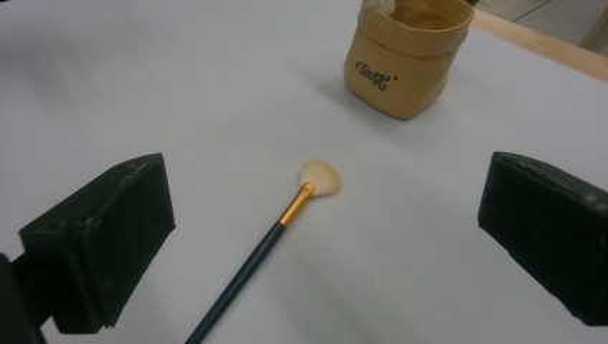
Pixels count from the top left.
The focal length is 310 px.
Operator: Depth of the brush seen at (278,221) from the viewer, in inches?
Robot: 7.5 inches
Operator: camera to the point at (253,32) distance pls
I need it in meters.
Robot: 0.351 meters
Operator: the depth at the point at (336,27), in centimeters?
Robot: 35.6 centimeters
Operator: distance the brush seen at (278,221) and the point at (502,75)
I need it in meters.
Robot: 0.264 meters
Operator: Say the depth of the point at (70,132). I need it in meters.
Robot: 0.249 meters
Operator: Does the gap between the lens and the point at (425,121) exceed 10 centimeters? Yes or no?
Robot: Yes
